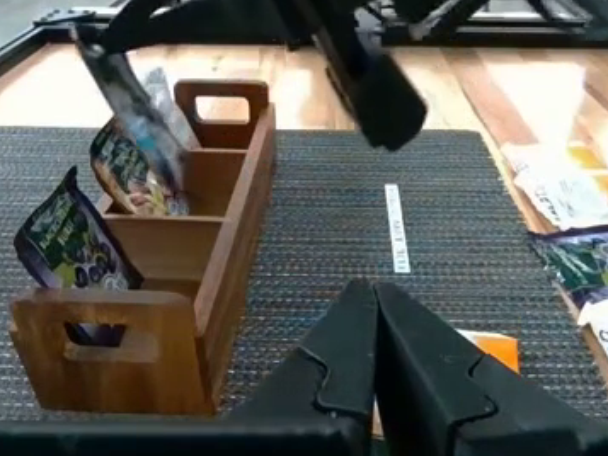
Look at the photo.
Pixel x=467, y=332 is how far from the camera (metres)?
Looking through the camera, pixel x=467, y=332 is about 0.282 metres away.

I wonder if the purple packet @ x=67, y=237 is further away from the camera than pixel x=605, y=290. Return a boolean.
false

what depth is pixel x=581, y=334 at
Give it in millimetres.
From the viewpoint of this photo, pixel x=581, y=334 is 278 millimetres away.

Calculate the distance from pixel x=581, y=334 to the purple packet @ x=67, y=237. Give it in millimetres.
In the real scene, pixel x=581, y=334 and the purple packet @ x=67, y=237 are separated by 256 millimetres, point to point.

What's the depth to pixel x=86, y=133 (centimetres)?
From the viewpoint of this photo, pixel x=86, y=133 is 48.4 centimetres away.

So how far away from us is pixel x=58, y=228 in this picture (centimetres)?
Looking through the camera, pixel x=58, y=228 is about 24.9 centimetres away.

